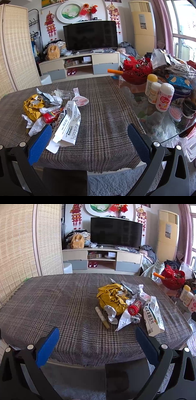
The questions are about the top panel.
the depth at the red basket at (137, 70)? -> 42.6 centimetres
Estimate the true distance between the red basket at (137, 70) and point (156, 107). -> 20.5 centimetres
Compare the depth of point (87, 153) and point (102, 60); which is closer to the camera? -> point (87, 153)
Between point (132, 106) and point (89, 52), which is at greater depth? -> point (89, 52)
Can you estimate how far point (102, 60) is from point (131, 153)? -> 150.9 centimetres
